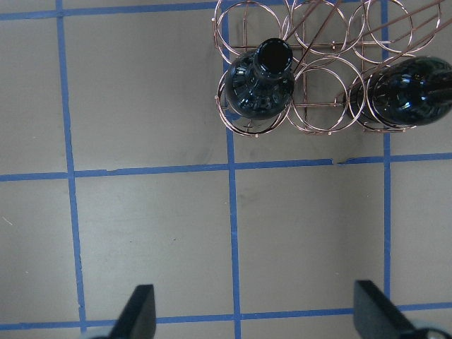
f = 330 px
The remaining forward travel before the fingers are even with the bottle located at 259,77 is 0.101 meters.
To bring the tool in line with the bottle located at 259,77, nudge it right.
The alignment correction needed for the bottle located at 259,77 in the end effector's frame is 0.012 meters to the right and 0.120 meters up.
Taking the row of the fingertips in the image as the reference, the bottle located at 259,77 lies above it.
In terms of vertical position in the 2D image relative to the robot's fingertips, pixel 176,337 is further down.
